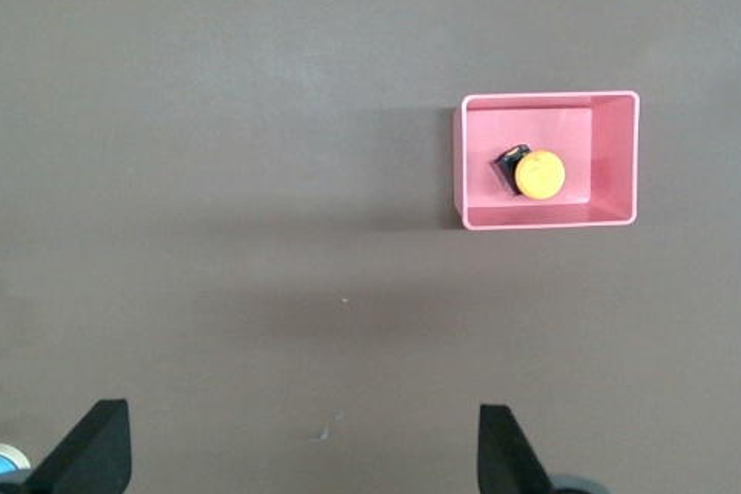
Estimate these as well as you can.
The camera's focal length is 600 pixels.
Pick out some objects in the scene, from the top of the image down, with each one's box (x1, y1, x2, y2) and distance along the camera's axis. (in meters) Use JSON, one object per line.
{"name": "pink plastic box", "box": [454, 91, 640, 230], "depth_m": 0.537}
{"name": "yellow push button", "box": [514, 150, 566, 199], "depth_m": 0.469}

